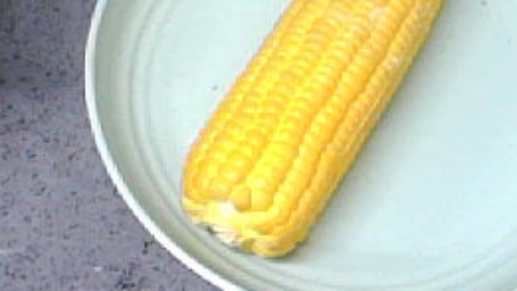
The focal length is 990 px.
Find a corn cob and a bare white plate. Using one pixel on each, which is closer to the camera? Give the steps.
Corn cob: pixel (268, 163), depth ≈ 30.8 cm
Bare white plate: pixel (496, 167), depth ≈ 35.1 cm
Comparison: 30.8 < 35.1
Closer: corn cob
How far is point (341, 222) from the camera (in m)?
0.344
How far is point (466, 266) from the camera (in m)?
0.332
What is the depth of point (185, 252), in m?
0.321
